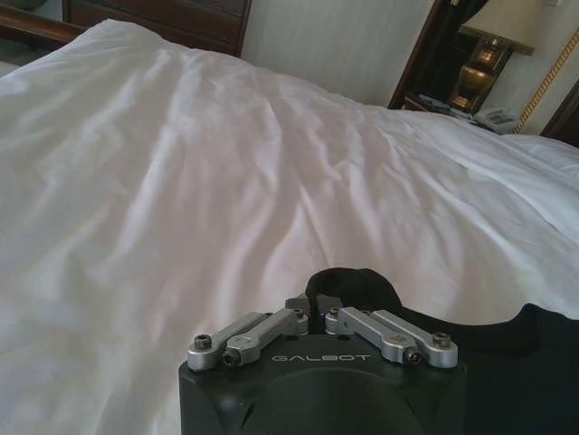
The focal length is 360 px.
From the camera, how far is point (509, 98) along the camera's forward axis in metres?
2.130

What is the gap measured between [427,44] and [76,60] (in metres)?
3.141

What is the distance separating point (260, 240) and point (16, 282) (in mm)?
219

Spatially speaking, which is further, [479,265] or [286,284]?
[479,265]

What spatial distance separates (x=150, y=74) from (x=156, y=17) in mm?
1882

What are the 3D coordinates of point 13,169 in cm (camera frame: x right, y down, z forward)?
(-27.4, -5.3, 35.0)

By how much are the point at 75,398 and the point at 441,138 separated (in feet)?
3.886

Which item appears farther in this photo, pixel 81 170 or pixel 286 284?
pixel 81 170

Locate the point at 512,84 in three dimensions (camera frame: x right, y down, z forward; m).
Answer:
(1.336, -0.831, 2.124)

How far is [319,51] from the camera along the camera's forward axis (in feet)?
9.976

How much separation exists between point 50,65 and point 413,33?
3233mm

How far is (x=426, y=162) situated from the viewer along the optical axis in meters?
0.908

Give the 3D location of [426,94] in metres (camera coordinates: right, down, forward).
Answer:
(1.255, -1.181, 3.268)

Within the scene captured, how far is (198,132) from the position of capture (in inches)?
22.67

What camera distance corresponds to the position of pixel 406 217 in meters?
0.551

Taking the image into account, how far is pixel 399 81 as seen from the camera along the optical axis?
3311 millimetres

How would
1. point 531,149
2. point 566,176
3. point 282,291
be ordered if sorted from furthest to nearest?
point 531,149, point 566,176, point 282,291

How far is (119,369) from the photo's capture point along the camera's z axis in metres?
0.239

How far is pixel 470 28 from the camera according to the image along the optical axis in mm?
1981

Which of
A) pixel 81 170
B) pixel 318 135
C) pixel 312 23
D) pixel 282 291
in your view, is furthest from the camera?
pixel 312 23

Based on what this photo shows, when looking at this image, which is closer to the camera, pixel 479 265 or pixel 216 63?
pixel 479 265

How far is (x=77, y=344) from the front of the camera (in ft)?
0.796

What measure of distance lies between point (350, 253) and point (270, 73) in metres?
0.947
